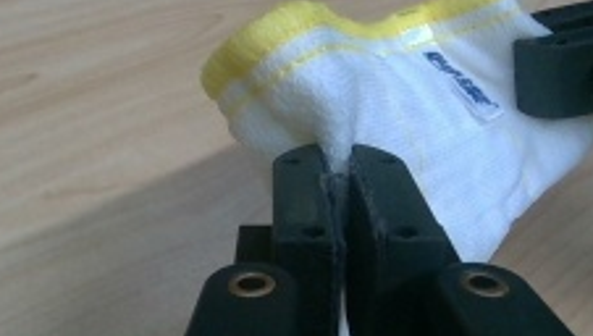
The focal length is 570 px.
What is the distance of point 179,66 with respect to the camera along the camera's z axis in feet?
0.85

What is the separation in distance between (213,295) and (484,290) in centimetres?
3.3

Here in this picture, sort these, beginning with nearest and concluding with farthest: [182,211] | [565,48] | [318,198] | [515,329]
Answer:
[515,329] < [318,198] < [565,48] < [182,211]

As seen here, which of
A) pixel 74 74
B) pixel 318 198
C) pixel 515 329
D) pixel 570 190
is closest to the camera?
pixel 515 329

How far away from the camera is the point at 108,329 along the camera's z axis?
0.577ft

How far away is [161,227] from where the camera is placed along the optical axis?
0.670ft

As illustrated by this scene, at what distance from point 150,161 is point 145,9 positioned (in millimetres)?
96

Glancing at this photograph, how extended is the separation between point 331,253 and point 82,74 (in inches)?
7.69

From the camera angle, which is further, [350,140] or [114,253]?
[114,253]

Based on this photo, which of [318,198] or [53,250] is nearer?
[318,198]

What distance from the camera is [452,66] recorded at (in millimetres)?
149

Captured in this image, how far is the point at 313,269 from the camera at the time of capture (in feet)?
0.26

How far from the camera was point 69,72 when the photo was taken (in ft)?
0.79

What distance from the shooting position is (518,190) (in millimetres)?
149

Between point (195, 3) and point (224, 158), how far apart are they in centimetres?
10.3

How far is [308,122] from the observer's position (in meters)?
0.10

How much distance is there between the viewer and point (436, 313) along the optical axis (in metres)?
0.07

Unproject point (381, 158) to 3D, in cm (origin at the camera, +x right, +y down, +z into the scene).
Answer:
(1.5, -0.2, 9.8)

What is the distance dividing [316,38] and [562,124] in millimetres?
101

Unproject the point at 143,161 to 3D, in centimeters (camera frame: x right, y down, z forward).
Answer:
(-6.0, -0.2, 22.0)

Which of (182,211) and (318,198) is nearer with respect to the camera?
(318,198)

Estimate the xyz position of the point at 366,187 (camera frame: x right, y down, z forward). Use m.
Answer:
(0.011, 0.003, 0.090)
